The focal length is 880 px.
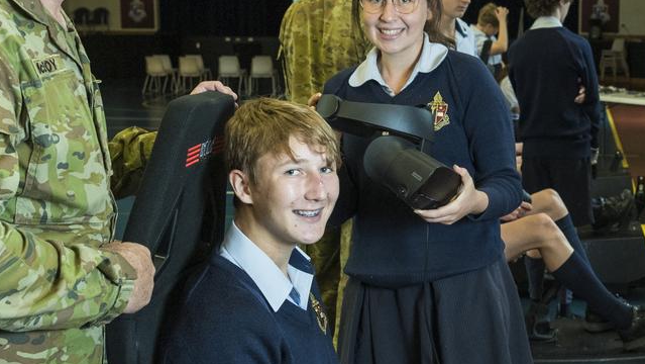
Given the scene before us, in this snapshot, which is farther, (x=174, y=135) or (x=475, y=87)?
(x=475, y=87)

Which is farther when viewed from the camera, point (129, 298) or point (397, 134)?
point (397, 134)

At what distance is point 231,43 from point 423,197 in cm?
1606

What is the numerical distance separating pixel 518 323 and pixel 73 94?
1271 millimetres

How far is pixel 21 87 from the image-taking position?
1.19 metres

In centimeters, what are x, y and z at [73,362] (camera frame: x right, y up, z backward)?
(-34, -25, -129)

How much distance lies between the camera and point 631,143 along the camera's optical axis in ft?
30.8

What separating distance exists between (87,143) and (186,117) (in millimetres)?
139

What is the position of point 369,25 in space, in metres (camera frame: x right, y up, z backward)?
(0.11, 0.35, -1.95)

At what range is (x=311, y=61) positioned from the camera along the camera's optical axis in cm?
289

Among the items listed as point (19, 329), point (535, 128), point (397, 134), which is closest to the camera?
point (19, 329)

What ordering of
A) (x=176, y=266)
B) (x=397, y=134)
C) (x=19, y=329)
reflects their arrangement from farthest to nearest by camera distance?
(x=397, y=134)
(x=176, y=266)
(x=19, y=329)

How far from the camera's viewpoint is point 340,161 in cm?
191

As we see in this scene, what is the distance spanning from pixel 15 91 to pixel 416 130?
32.2 inches

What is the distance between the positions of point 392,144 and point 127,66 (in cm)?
1872

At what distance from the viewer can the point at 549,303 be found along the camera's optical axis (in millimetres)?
3513

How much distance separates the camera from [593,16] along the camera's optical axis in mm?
18037

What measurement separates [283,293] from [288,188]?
0.18 metres

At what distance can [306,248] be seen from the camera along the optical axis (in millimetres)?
2867

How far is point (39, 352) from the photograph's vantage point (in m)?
1.24

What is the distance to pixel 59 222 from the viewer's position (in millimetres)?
1251

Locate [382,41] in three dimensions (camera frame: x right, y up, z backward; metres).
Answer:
(0.13, 0.31, -1.95)

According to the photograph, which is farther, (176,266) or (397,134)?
(397,134)
